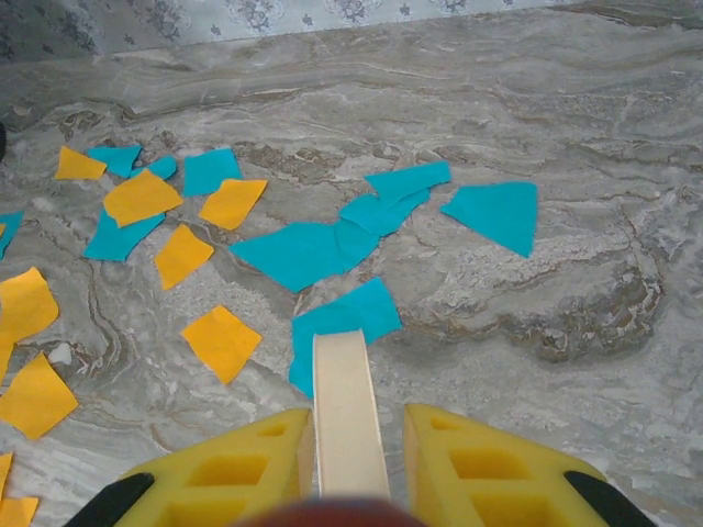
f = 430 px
(1) What's the camera depth reading for the surface at 533,255?
Solution: 0.324 m
(2) Distance from the surface at 533,255 to the surface at 564,326?
Solution: 0.059 m
(3) Tell me how far it is between the surface at 664,366 and the surface at 51,239.
Solution: 0.507 m
(4) Please tell me the depth of the surface at 564,326 as seen from the camera.
Solution: 0.293 m
(5) Could you check if the surface at 220,430 is closer to the camera than 0.16 m? (Y/N)
Solution: N
